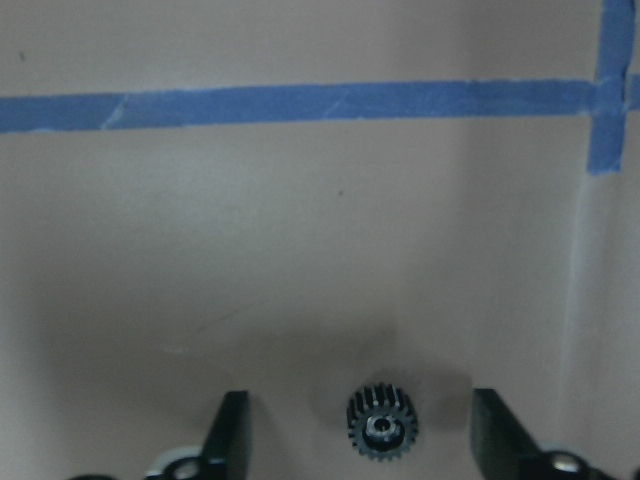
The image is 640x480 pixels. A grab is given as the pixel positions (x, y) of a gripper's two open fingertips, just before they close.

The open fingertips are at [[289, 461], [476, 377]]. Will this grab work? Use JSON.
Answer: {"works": true}

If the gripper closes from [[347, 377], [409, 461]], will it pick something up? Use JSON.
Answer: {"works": true}

